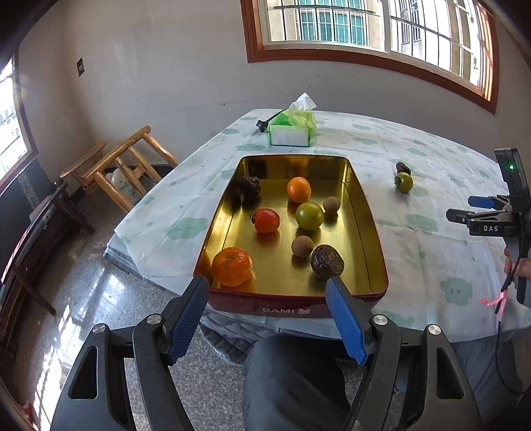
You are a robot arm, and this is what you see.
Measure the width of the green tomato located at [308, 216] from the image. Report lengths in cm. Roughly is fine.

4 cm

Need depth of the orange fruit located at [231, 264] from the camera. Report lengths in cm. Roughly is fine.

20 cm

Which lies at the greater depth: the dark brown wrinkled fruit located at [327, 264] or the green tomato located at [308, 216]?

The green tomato

